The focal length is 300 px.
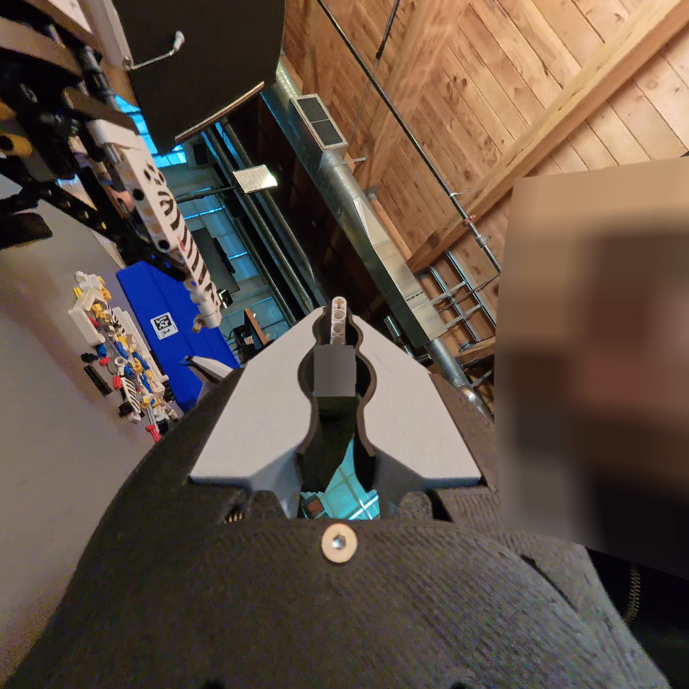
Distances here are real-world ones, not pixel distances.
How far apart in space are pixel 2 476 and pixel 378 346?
0.451ft

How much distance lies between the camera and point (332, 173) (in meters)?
3.097

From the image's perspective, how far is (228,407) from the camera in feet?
0.266

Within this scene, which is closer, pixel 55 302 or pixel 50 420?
pixel 50 420

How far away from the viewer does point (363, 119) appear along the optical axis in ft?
11.468

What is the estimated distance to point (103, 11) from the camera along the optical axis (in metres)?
0.282

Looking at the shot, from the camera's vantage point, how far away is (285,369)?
0.095 metres

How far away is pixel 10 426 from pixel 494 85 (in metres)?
3.238

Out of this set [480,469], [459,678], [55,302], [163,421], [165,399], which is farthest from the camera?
[165,399]

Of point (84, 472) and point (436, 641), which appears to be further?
point (84, 472)

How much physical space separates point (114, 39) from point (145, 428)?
0.397 metres

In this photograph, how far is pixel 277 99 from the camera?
3.282 meters

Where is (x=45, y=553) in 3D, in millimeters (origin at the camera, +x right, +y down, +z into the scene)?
(-103, 72, 102)

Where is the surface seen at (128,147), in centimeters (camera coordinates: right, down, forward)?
(-10.1, -9.2, 13.6)

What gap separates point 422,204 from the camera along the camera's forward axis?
11.001ft

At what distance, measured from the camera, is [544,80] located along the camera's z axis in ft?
6.600

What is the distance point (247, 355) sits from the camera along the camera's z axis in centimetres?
204.1

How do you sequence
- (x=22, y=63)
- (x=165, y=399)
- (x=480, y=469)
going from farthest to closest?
(x=165, y=399), (x=22, y=63), (x=480, y=469)

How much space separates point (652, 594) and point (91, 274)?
59.2 centimetres

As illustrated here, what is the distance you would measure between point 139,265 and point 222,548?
596mm

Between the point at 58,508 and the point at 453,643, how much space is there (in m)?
0.153

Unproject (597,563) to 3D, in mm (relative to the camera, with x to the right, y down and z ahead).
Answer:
(193, 166, 228)

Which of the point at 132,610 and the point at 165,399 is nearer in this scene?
the point at 132,610
